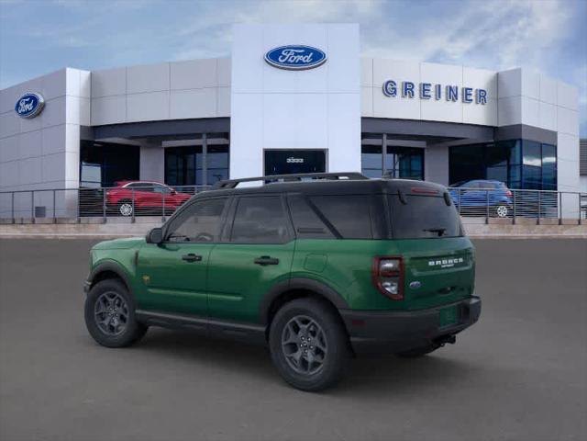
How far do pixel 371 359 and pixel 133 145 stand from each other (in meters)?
29.5

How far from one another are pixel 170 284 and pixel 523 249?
1543 centimetres

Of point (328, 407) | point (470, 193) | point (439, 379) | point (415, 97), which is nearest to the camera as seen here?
point (328, 407)

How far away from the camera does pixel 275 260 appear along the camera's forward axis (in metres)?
5.00

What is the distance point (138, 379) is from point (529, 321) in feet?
18.8

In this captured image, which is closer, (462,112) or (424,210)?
(424,210)

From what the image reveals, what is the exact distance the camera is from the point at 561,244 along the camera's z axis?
20.0 m

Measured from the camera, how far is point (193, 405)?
14.5 feet

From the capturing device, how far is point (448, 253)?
5.00 metres

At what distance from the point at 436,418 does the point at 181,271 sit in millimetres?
2943

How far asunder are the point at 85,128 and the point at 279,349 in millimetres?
27846

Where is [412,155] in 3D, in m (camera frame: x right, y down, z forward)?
(7.31, -3.98, 33.19)

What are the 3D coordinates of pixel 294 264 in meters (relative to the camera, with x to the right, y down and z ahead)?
(0.01, 0.39, 4.87)

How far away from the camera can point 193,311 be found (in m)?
5.62

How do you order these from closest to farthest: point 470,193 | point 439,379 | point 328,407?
point 328,407 < point 439,379 < point 470,193

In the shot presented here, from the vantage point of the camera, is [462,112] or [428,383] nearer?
[428,383]

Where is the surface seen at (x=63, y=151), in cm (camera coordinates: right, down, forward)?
(-1233, -372, 2895)

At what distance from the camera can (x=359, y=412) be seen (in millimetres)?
4301

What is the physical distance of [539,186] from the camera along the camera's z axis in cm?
3119

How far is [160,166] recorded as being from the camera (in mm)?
32719

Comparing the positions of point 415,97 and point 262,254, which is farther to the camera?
point 415,97

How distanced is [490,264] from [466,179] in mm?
19224

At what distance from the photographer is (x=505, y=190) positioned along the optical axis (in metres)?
23.6
